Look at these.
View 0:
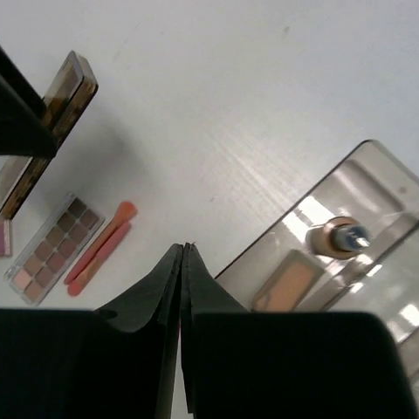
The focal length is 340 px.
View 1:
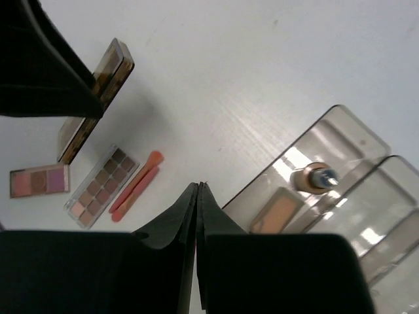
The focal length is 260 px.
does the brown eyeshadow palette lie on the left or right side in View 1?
Left
